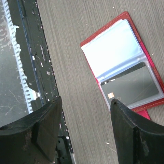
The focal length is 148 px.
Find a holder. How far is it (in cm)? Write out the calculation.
Location: (116, 47)
Edge pixels: (98, 85), (151, 58)
Size in the image = sqrt((151 - 98)**2 + (85 - 58)**2) = 59 px
True size ~ 10.0 cm
Depth = focal length * true size / size in the image = 148 * 10.0 / 59 = 25.1 cm
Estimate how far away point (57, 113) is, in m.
0.131
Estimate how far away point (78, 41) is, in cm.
29.7
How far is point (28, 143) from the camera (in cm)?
6.9
